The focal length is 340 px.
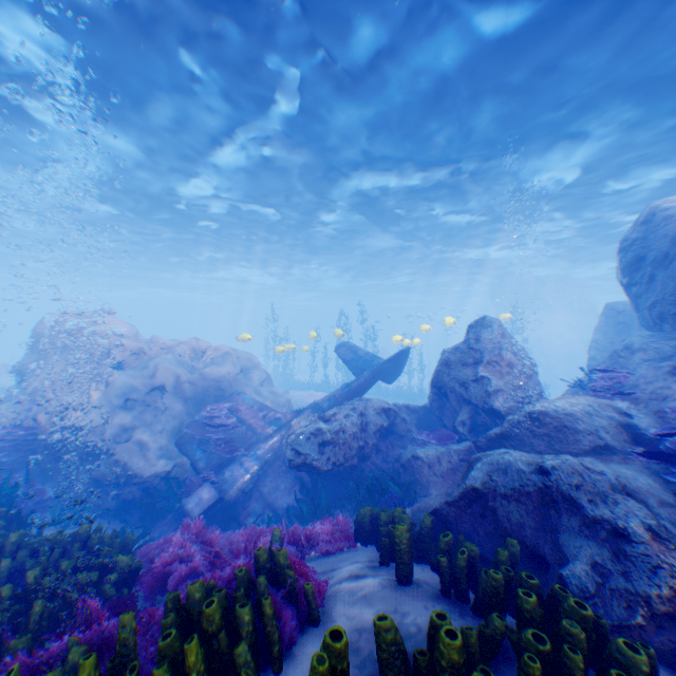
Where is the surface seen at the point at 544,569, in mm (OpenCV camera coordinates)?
(2428, 2726, 3975)

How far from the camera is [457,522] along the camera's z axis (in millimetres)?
4699

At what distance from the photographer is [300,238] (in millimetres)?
26812

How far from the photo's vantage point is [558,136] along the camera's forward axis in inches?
527

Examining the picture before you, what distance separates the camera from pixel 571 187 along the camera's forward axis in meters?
17.5

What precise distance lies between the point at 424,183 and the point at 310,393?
578 inches

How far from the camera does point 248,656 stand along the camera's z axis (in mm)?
2355

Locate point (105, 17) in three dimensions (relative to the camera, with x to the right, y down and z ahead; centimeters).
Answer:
(-614, -845, 891)

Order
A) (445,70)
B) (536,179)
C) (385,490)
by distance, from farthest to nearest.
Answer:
(536,179), (445,70), (385,490)

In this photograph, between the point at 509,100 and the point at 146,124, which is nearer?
the point at 509,100

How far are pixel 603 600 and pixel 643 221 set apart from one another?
10319 mm

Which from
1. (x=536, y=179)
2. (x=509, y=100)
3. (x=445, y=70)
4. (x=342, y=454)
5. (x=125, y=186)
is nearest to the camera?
(x=342, y=454)

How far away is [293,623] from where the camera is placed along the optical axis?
3.00 meters

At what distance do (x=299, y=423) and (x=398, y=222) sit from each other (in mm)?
17988

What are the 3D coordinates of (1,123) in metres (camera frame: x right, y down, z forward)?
(-13.33, -8.52, 13.39)

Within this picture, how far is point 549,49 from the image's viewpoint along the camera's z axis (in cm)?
952

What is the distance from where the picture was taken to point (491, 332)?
9.18 meters

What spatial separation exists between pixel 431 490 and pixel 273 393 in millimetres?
7938

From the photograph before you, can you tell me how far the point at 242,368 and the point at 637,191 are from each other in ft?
72.0

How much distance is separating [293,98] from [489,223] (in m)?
16.1

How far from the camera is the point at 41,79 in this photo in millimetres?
11102

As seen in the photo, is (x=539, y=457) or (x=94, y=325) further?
(x=94, y=325)
